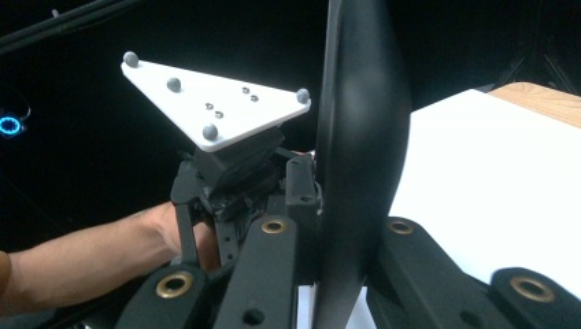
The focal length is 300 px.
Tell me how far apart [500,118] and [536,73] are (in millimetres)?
1130

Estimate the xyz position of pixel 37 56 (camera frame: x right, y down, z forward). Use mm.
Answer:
(-745, -317, 875)

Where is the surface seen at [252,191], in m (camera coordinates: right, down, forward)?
(-0.023, 0.017, 0.185)

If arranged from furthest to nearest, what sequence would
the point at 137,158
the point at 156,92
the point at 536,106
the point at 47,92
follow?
the point at 137,158, the point at 47,92, the point at 536,106, the point at 156,92

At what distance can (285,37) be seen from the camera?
102.6 centimetres

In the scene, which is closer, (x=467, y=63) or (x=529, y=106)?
(x=529, y=106)

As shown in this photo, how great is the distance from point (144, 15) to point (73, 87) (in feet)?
1.054

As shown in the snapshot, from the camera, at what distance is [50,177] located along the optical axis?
1.042 meters

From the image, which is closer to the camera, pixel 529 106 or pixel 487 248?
pixel 487 248

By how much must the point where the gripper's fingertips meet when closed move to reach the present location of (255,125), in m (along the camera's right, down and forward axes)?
(-0.027, -0.027, 0.044)

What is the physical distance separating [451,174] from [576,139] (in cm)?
15.4

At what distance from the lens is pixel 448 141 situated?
443 mm

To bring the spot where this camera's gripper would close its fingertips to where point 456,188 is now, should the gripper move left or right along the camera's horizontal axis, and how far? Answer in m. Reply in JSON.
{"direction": "right", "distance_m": 0.198}

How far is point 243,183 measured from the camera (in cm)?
19.0

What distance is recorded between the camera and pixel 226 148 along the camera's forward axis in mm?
165

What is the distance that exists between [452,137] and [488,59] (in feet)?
3.840

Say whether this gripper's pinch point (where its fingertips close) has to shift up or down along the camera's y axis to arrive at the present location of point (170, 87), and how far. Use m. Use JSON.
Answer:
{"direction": "up", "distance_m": 0.046}

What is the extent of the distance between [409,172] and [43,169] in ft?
3.893

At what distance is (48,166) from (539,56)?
6.310 feet

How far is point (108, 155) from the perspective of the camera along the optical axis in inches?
41.49

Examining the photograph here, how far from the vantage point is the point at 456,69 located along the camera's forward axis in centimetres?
132.0

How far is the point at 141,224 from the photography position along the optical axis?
31.7cm

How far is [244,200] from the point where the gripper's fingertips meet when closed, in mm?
80

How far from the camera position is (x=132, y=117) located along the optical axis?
1.017 meters

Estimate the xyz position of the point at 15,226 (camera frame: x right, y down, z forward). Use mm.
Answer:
(-937, 215, 1012)

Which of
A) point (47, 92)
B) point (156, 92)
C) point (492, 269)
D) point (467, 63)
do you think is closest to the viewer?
point (156, 92)

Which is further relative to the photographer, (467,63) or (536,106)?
(467,63)
